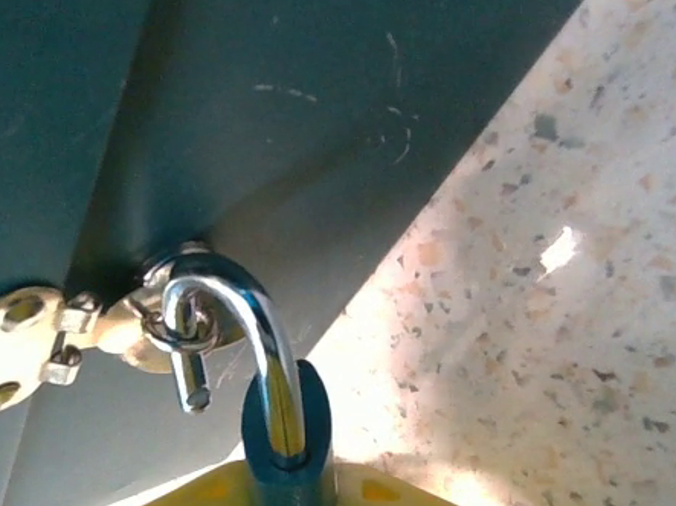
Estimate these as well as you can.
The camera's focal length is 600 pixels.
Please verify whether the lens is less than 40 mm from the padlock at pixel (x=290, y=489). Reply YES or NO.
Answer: NO
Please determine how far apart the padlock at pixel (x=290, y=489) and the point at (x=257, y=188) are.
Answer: 3.7 cm
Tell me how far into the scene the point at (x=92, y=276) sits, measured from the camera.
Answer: 7.0 cm
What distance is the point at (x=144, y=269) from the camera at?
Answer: 7.4 cm
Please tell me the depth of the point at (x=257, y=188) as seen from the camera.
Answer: 7.6 cm
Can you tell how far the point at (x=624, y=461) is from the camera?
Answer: 8.2 cm
